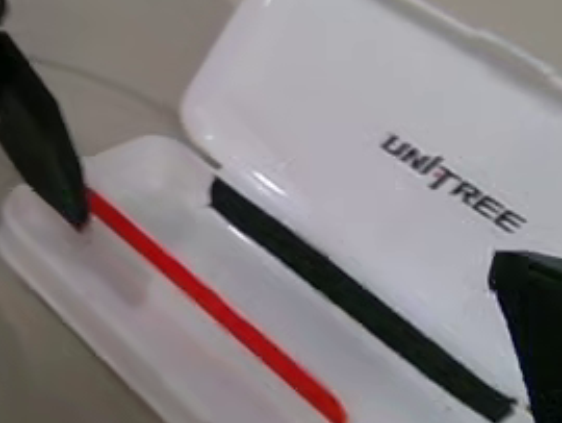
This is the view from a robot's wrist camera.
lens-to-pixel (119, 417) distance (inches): 9
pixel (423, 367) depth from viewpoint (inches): 11
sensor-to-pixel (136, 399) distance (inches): 10
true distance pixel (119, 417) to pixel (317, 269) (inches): 4
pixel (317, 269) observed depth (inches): 12
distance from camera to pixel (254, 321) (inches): 11
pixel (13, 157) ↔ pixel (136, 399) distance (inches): 4
